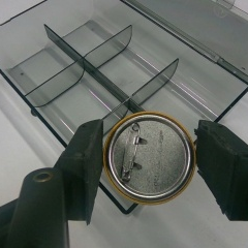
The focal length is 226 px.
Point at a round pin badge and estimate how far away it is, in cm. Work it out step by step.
Pixel: (149, 157)
Edge pixels: (149, 112), (149, 204)
Apparent size = 204 - 112 = 92 px
Physical size: about 4.0 cm
Distance from the camera = focal length * physical size / apparent size = 226 * 4.0 / 92 = 9.8 cm
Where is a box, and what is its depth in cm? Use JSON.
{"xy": [82, 66], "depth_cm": 20.1}
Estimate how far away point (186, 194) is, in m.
0.165
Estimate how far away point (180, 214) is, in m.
0.159
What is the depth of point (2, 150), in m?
0.183
